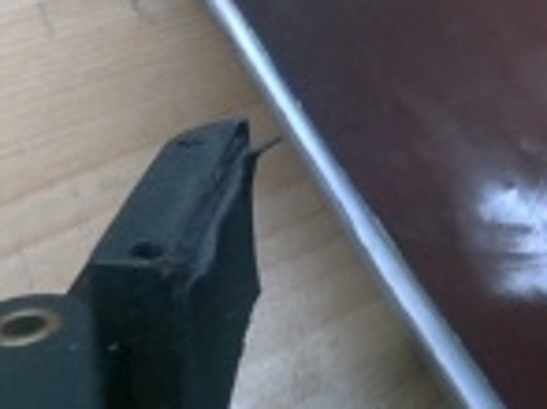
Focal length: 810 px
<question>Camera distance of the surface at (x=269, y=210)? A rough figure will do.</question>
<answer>Looks like 17 centimeters.</answer>
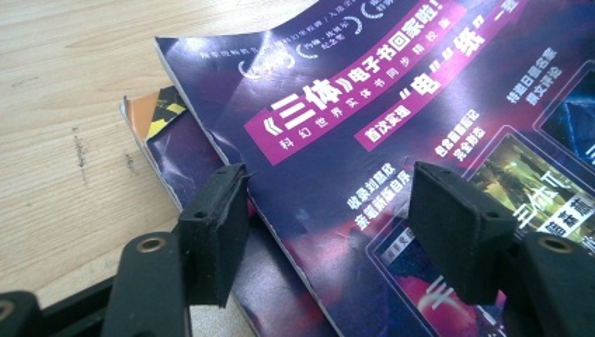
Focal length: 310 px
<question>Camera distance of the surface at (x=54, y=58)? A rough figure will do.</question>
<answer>Looks like 20 centimeters.</answer>
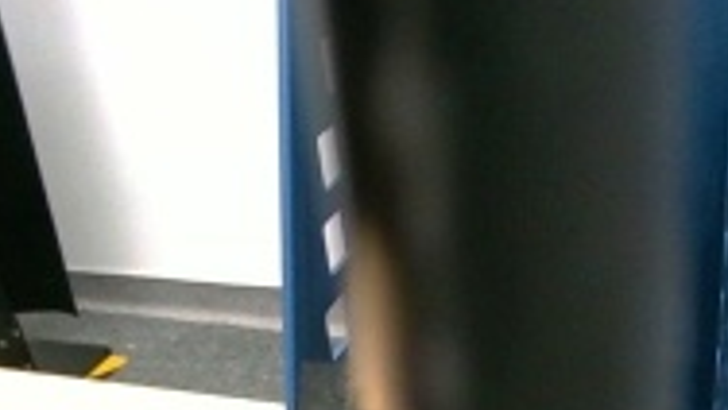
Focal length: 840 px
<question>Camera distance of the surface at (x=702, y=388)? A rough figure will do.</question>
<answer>Looks like 24 centimeters.</answer>
